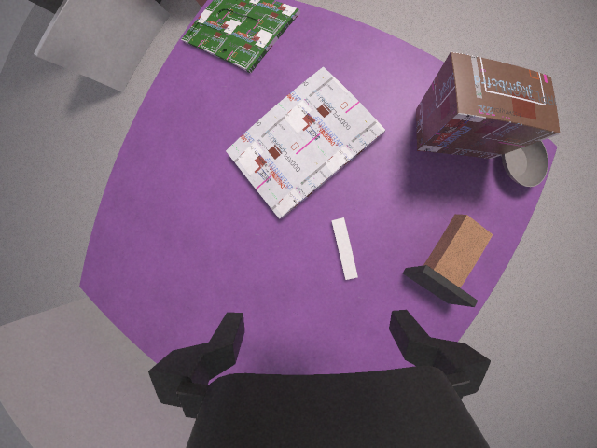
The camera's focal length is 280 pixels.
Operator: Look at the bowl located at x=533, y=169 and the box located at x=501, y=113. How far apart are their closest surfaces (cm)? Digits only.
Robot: 0.5
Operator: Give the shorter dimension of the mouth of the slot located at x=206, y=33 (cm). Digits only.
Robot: 3.3
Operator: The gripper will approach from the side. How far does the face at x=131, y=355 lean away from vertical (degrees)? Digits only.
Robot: 0
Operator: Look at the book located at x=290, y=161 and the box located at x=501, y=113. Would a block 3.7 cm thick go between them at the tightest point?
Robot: Yes.
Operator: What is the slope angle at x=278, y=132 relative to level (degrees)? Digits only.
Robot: 0
